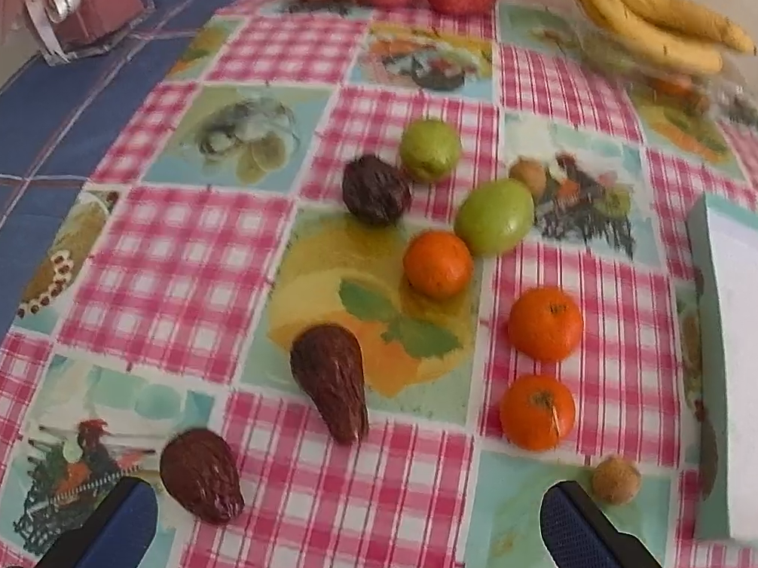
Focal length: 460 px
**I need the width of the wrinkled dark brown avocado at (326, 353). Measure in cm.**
Roughly 2.9 cm.

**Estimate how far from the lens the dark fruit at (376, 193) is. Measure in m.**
Around 0.239 m.

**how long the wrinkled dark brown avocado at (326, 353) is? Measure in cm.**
My estimate is 5.1 cm.

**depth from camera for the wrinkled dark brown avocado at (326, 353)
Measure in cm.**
Roughly 20.4 cm from the viewpoint.

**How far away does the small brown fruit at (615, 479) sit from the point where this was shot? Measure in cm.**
Roughly 18.2 cm.

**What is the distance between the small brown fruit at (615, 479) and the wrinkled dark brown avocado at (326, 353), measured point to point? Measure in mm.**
147 mm

